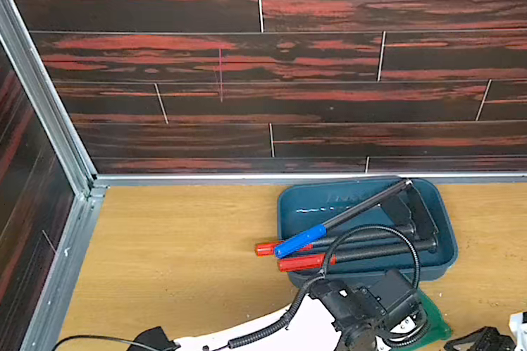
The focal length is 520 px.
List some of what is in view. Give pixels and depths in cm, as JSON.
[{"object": "chrome hoe blue grip", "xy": [304, 239], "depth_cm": 97.8}]
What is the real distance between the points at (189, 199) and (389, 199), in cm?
46.9
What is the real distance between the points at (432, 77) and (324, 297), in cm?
63.0
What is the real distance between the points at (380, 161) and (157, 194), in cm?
53.7
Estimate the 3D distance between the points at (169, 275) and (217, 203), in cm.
21.6
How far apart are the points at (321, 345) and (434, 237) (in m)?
0.556
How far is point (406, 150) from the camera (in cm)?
123.5
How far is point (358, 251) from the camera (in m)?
1.004
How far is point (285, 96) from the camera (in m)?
1.077
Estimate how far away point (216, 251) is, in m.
1.103
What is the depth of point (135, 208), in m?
1.202
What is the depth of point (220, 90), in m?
1.063
